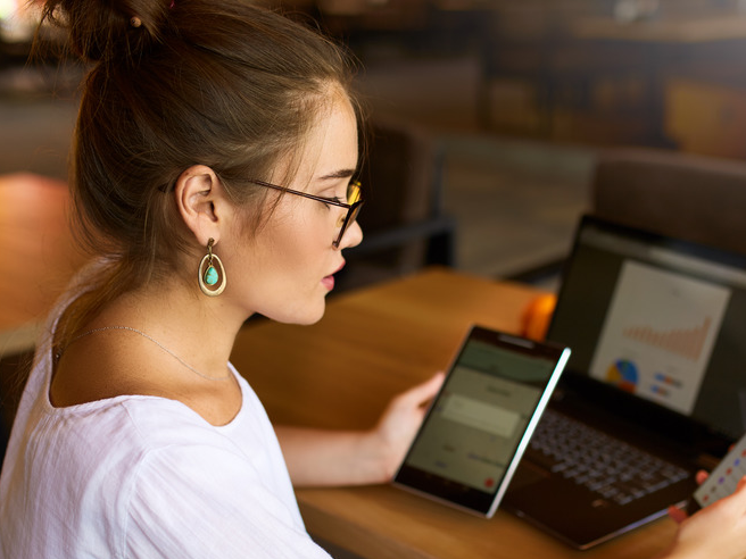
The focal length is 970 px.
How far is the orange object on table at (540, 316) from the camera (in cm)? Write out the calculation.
Edges: (546, 293), (531, 339)
Actual size ≈ 8.3 cm
Size in the image = sqrt((546 - 531)^2 + (339 - 293)^2) = 48 px
Depth = focal length * actual size / size in the image = 970 * 8.3 / 48 = 167.7 cm
